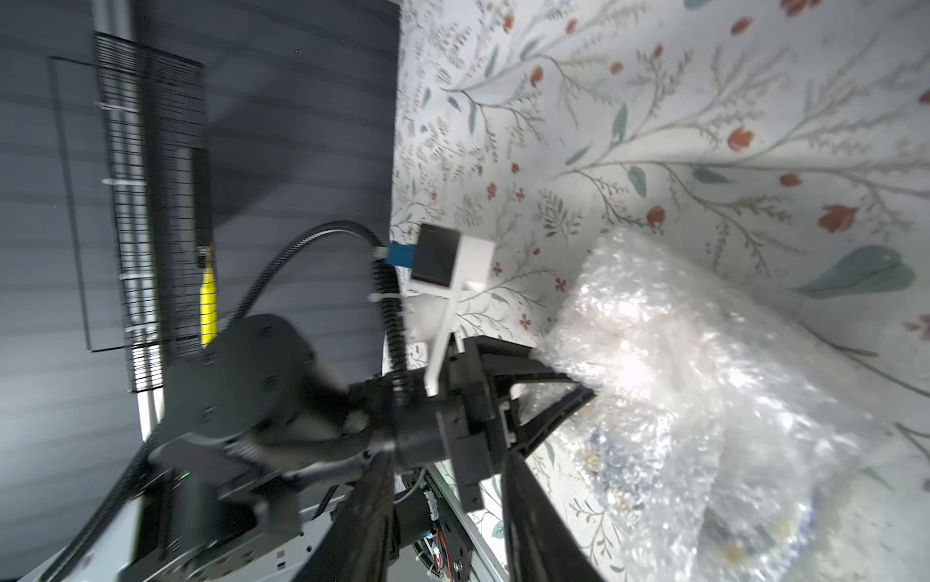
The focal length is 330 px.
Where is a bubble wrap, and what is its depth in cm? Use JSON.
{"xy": [712, 445], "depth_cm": 14.0}
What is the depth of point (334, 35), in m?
0.555
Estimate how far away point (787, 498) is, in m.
0.123
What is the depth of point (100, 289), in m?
0.476
